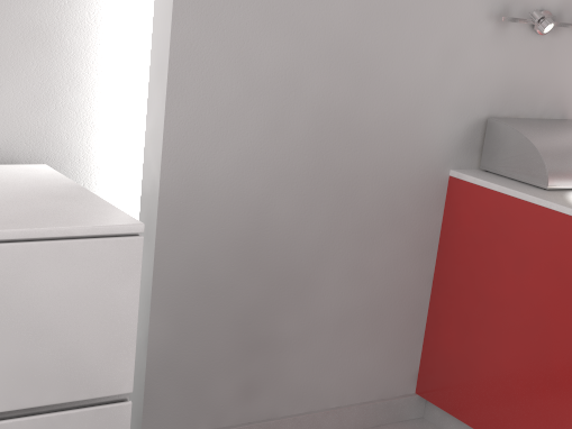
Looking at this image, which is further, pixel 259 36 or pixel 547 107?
pixel 547 107

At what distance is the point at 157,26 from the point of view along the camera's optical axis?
2647 mm

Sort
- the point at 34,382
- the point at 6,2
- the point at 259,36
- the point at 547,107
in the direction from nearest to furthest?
1. the point at 34,382
2. the point at 6,2
3. the point at 259,36
4. the point at 547,107

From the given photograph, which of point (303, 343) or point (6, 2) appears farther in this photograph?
point (303, 343)

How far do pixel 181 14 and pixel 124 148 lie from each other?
17.6 inches

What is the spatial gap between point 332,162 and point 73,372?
114 cm

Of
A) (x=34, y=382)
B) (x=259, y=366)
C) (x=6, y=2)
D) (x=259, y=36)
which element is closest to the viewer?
(x=34, y=382)

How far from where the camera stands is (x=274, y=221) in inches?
115

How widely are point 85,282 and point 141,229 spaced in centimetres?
16

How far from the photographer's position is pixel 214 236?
2.81 meters

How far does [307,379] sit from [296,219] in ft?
1.77

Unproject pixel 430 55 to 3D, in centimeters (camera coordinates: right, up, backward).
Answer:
(44, 49, -308)

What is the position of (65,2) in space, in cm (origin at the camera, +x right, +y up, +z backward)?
(-57, 55, -264)

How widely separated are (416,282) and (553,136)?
642mm

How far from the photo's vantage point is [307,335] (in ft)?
10.1

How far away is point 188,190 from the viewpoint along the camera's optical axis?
2.73 metres

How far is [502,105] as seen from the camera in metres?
3.30

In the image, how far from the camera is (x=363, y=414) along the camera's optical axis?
329 cm

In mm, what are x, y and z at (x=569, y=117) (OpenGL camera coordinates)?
(987, 338, -3488)

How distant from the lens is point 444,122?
10.4 ft

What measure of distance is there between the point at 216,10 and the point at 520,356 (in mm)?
1366

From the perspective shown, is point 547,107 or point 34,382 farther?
point 547,107

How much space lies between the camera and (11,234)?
1990mm
